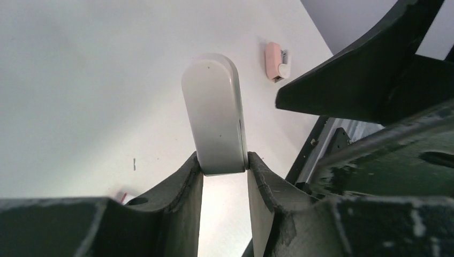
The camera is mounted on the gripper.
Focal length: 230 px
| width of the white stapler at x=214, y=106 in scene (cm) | 2.4 |
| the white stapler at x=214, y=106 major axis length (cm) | 5.9 |
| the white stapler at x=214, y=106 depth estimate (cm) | 10.2 |
